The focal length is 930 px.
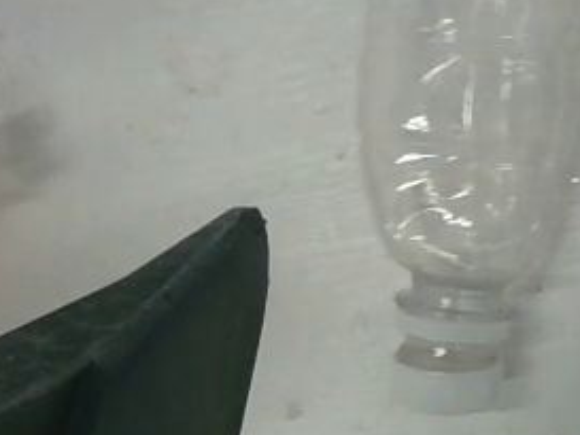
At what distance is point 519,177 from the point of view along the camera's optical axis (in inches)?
9.34

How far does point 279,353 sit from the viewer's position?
11.39 inches

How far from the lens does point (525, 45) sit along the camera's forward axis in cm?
22.4

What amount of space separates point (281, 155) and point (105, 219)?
2.47 inches

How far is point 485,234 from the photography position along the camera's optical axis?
0.781ft

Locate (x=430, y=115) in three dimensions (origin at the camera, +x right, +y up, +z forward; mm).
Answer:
(36, 26, 234)

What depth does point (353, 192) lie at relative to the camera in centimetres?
28.4

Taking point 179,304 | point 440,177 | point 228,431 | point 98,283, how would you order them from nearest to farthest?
point 179,304
point 228,431
point 440,177
point 98,283

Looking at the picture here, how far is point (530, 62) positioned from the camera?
0.23m

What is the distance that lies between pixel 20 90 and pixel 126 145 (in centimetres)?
4.6

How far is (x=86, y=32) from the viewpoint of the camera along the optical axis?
32.4 centimetres

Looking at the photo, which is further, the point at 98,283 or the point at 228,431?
the point at 98,283

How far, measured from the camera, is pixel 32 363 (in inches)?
3.67

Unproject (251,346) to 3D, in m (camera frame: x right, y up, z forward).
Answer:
(-0.005, -0.020, 0.149)

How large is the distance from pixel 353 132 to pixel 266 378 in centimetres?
7.9

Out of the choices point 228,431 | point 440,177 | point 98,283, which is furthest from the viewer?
point 98,283

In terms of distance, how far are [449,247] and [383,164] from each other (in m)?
0.03

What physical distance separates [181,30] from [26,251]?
88 millimetres

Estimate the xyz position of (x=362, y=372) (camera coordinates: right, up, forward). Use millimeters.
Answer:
(22, -45, 279)

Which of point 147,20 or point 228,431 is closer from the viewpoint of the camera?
point 228,431

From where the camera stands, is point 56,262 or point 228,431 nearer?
point 228,431

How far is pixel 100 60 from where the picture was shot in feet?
1.05

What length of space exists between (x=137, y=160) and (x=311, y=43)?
68mm
